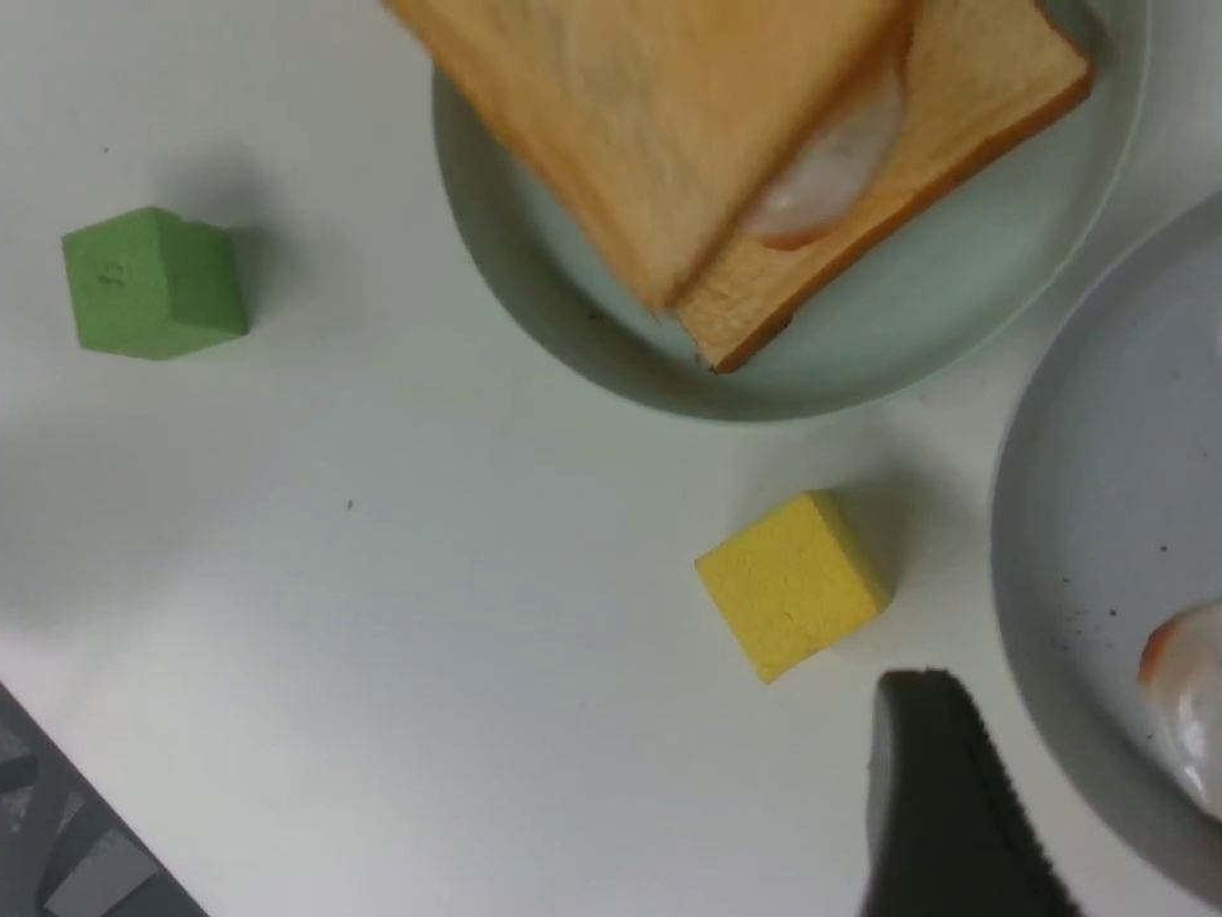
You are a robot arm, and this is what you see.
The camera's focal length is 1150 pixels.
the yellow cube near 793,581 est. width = 4 cm
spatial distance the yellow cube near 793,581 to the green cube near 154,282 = 21 cm
